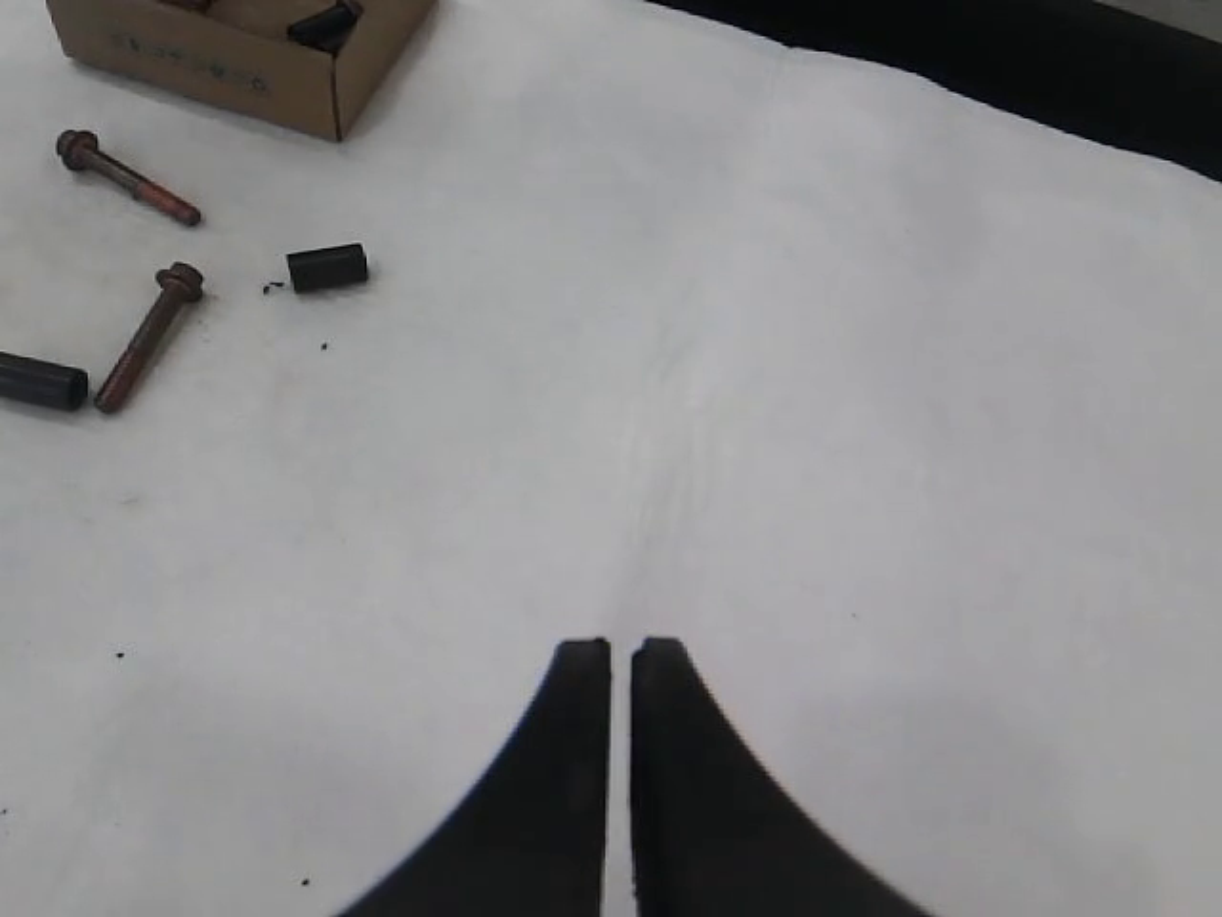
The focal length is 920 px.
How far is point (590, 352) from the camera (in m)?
0.451
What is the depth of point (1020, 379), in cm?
48.8
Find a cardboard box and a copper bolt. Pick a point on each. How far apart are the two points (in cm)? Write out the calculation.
Cardboard box: pixel (226, 56), depth ~ 46.9 cm
Copper bolt: pixel (79, 151), depth ~ 44.9 cm
Gap across the image ~ 8.2 cm
Depth gap = 46.9 - 44.9 = 2.0 cm
Distance = sqrt(gap across the image**2 + depth gap**2) = sqrt(8.2**2 + 2.0**2) = 8.4 cm
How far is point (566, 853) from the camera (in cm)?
6.7
